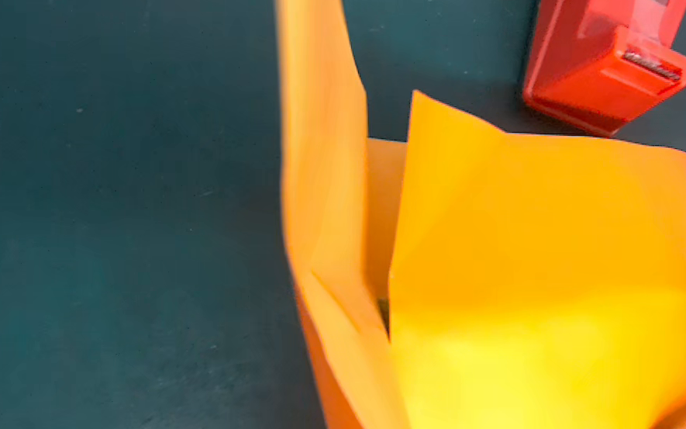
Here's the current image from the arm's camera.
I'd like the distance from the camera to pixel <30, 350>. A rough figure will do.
Around 221 millimeters.

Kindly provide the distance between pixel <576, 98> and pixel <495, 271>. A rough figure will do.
Around 123 millimeters.

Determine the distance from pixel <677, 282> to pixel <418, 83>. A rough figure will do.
Around 150 millimeters.

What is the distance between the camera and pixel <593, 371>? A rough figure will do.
Around 193 millimeters.

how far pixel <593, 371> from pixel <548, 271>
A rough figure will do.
Around 44 millimeters.

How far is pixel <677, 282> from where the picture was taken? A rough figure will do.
Around 205 millimeters.

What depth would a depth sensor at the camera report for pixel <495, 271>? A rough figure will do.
Around 186 millimeters.

